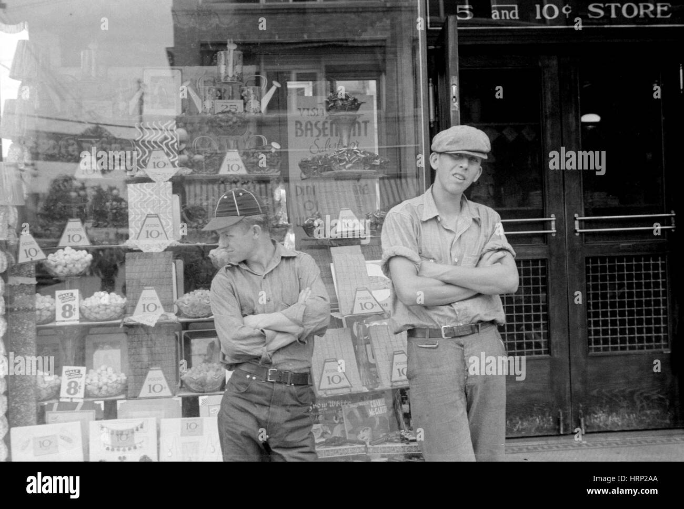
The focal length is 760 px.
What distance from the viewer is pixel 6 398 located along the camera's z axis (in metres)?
4.31

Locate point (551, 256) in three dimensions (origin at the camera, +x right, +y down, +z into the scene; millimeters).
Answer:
(1425, 11, 5148)

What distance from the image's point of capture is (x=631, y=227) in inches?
205

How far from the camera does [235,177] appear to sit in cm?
461

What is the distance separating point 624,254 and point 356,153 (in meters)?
2.03

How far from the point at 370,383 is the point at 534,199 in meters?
1.73

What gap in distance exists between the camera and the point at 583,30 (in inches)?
196

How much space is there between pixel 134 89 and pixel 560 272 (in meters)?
3.03

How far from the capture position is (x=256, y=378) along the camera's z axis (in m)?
3.37

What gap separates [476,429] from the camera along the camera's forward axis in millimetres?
3346

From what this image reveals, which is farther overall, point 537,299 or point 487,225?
point 537,299

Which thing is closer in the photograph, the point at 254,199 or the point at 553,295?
the point at 254,199

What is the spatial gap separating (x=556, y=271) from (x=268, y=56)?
2.40 meters

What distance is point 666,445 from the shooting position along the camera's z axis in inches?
198

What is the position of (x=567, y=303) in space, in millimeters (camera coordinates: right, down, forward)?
(1547, 339, 5184)

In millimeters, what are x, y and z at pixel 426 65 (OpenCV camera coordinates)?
(517, -1148, 4594)

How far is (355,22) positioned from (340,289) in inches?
66.3

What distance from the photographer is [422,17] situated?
4.49m

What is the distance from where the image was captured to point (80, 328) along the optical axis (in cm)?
446

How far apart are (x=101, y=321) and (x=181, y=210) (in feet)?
2.64
